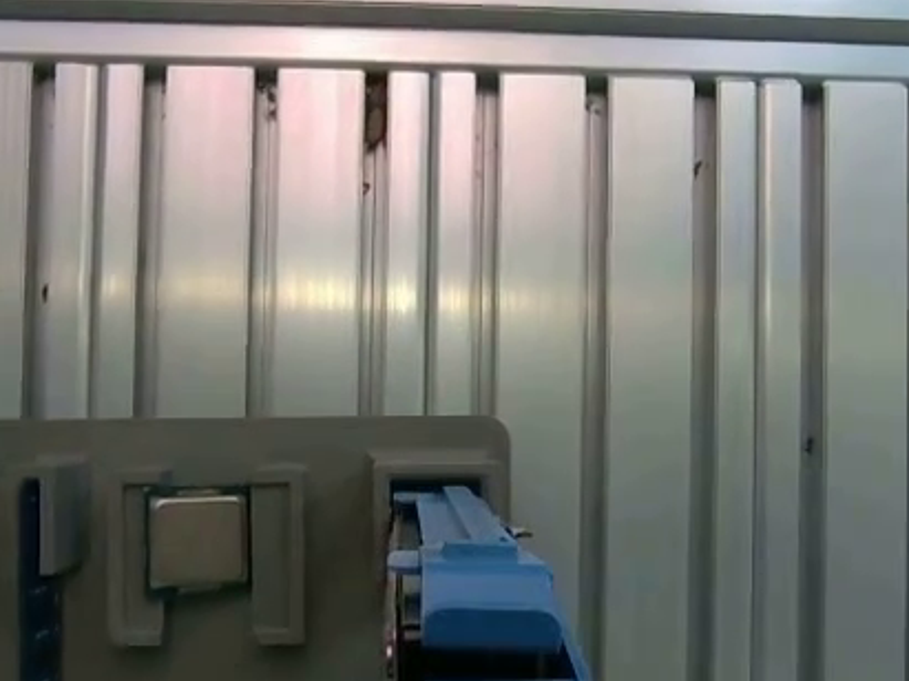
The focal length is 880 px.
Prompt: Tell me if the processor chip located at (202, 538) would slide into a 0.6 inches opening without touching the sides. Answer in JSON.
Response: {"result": false}

